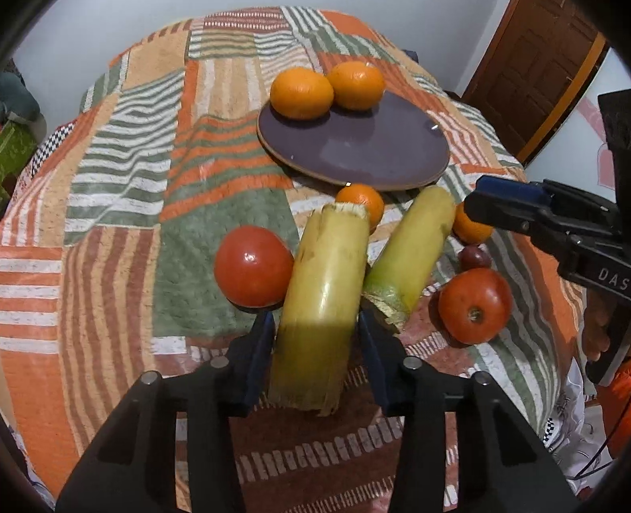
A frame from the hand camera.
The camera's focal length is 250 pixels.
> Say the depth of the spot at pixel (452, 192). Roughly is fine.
That's 20 cm.
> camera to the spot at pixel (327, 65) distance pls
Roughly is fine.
Somewhere near 30 cm.
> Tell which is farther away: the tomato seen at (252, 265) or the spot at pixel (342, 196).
That's the spot at pixel (342, 196).
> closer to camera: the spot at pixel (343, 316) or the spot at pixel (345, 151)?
The spot at pixel (343, 316) is closest.
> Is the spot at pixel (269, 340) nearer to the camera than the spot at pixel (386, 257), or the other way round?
Going with the spot at pixel (269, 340).
